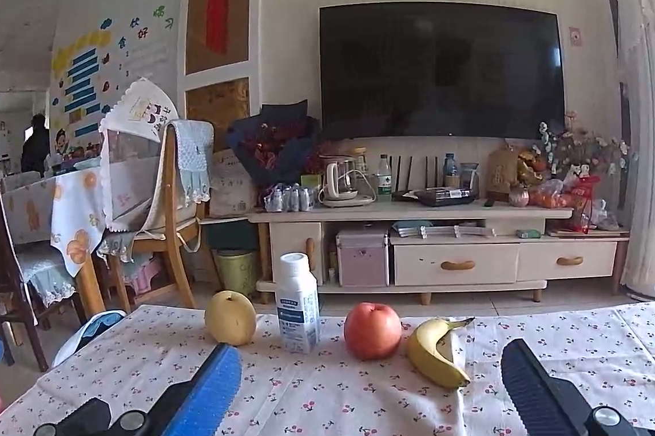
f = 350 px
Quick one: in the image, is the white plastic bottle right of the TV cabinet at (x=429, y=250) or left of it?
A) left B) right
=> A
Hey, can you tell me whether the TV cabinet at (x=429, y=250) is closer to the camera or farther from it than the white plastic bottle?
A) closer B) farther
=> B
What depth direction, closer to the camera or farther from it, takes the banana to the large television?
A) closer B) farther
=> B
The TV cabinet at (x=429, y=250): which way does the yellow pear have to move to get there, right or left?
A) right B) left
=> A
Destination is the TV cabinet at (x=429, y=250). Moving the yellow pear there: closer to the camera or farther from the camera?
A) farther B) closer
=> A
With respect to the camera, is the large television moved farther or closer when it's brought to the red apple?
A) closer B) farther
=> A
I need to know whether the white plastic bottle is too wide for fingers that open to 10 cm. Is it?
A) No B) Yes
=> A
